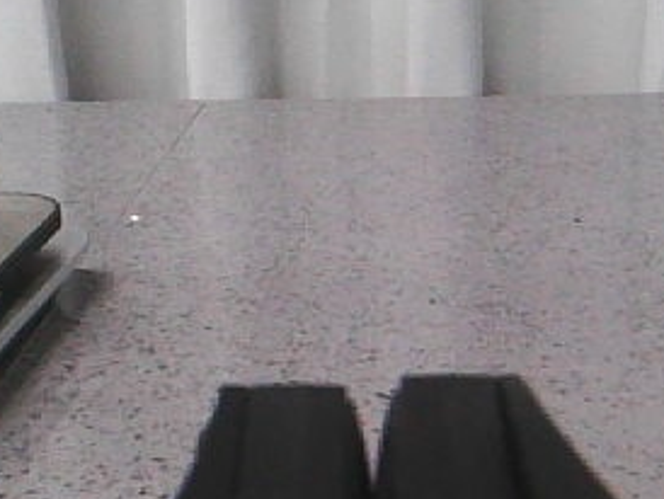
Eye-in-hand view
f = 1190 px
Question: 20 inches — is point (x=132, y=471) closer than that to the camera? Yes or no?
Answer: yes

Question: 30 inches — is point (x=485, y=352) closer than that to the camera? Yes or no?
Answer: yes

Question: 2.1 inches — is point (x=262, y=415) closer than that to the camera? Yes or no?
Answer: no

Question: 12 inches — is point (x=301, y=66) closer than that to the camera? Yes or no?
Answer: no

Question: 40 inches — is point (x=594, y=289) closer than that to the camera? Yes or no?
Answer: yes

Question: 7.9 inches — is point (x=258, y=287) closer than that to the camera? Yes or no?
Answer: no

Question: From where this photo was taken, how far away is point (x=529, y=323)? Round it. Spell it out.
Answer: seventeen inches

